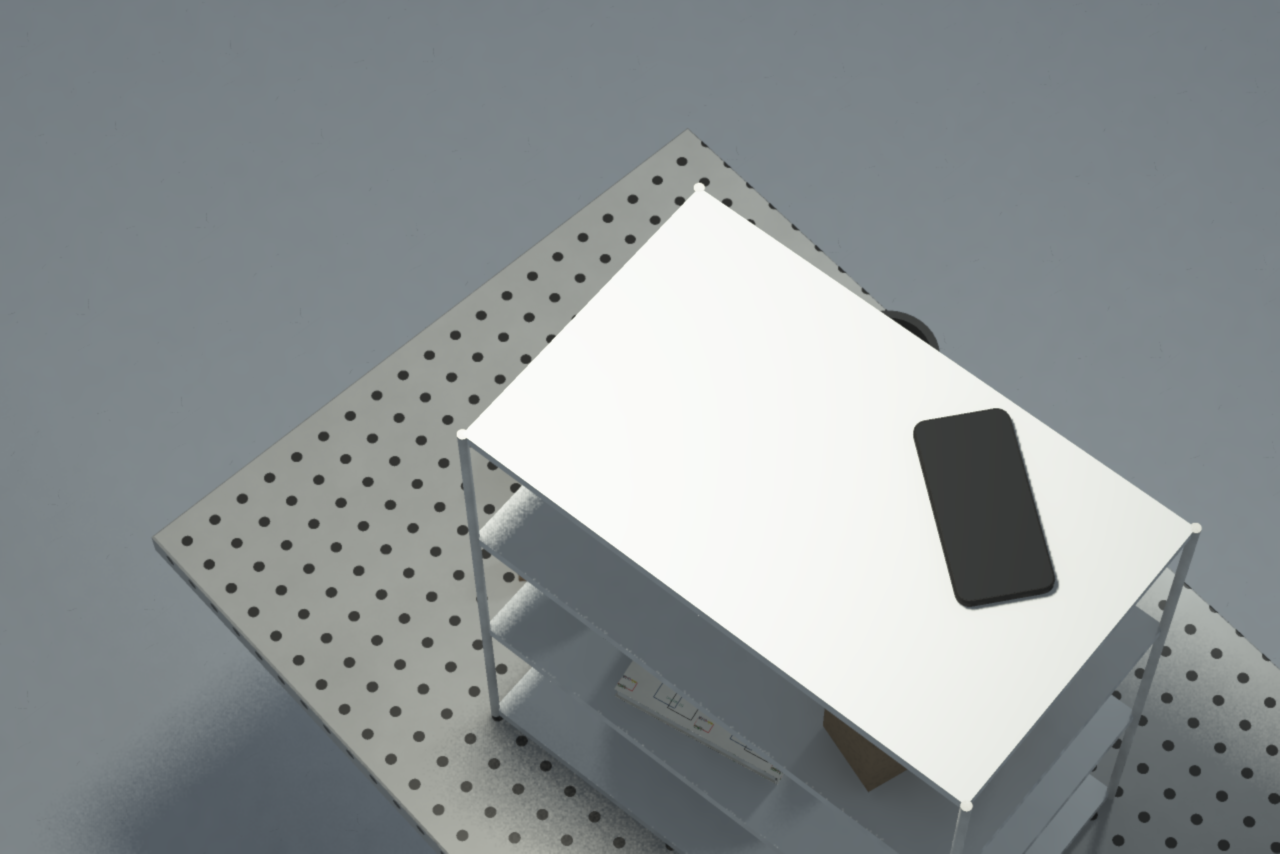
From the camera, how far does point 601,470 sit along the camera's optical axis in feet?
7.652

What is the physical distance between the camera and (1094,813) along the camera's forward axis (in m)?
2.744

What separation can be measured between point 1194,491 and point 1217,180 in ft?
1.480

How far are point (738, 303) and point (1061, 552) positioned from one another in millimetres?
308

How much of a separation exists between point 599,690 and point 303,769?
1186mm

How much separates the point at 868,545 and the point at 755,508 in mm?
86

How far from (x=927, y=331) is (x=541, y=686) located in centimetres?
48.3

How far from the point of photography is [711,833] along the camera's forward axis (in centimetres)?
273.0

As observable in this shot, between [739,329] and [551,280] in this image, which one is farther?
[551,280]

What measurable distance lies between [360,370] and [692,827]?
1370 mm

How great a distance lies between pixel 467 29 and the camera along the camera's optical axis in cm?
422.4

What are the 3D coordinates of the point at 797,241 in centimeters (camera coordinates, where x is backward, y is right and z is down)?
(-302.3, 14.8, -17.5)

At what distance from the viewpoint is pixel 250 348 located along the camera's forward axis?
3997 mm

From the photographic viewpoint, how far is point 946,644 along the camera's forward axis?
226.4 centimetres

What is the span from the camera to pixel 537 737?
2774mm

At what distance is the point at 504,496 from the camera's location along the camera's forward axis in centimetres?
289.8

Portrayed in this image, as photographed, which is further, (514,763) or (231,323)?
(231,323)

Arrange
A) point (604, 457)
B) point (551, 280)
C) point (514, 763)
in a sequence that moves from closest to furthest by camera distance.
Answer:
point (604, 457) → point (514, 763) → point (551, 280)

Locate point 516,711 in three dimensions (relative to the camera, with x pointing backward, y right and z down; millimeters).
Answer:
(-2785, -107, 247)

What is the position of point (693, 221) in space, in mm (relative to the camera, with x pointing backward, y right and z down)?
(-2433, 41, -156)

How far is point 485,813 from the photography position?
9.031 ft

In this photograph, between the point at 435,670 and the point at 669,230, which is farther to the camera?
the point at 435,670

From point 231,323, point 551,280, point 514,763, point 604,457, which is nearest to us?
point 604,457
